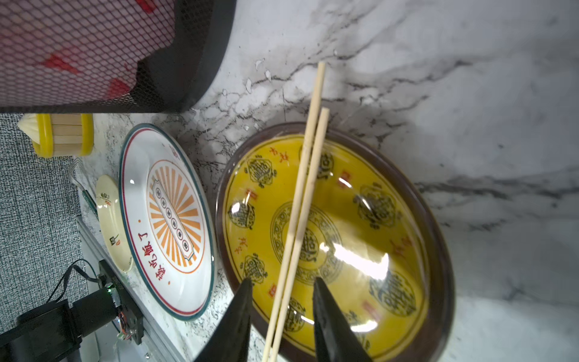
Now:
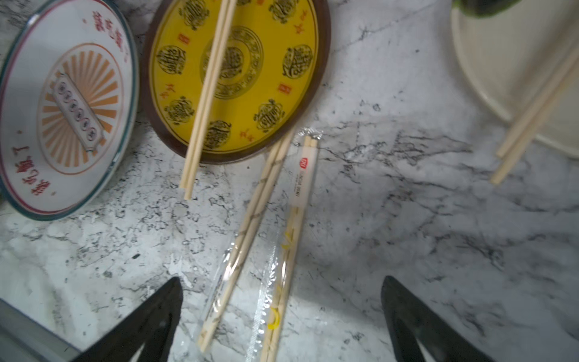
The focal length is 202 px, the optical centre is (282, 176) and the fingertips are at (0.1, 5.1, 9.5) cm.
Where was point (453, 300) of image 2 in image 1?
out of view
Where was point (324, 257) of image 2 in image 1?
out of view
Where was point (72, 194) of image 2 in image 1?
[183, 291]
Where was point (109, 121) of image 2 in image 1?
[196, 241]
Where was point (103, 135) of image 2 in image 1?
[194, 251]
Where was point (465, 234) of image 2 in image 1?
out of view
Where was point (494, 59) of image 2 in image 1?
out of view
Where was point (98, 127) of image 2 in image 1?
[189, 242]
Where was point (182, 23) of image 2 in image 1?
[249, 180]
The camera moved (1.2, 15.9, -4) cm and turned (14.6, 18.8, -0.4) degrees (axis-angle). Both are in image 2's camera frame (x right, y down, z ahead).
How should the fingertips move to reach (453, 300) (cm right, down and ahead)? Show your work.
Same point in image 1: out of view, so can't triangulate
Estimated depth ≈ 11.2 cm
Right of the camera ≈ 9.5 cm
Down from the camera ≈ 6.4 cm
From the fingertips = (right, down, depth) − fingertips = (9.5, 6.4, 11.2) − (0.1, 5.1, 9.5) = (9.4, 1.3, 1.7) cm
If I closed now, would that point be between the fingertips? no
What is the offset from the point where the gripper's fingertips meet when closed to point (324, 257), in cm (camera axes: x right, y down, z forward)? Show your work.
Same point in image 1: out of view, so can't triangulate
Estimated depth ≈ 13.2 cm
Right of the camera ≈ 2.8 cm
Down from the camera ≈ 4.9 cm
From the fingertips = (right, down, depth) − fingertips = (2.8, 4.9, 13.2) − (0.1, 5.1, 9.5) = (2.7, -0.2, 3.7) cm
If I closed now, would that point be between the fingertips? no
